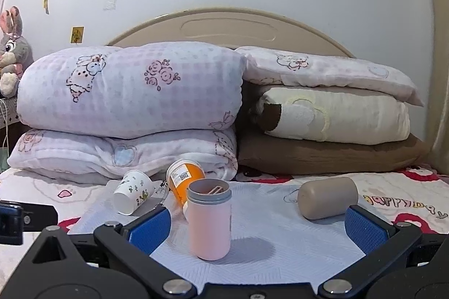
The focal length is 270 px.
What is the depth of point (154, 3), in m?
1.069
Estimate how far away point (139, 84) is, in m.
0.560
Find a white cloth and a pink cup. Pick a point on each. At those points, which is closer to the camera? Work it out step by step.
White cloth: at (99, 91), depth ≈ 54.8 cm
Pink cup: at (208, 210), depth ≈ 34.4 cm
Comparison: 34.4 < 54.8
Closer to the camera: pink cup
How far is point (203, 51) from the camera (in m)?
0.612
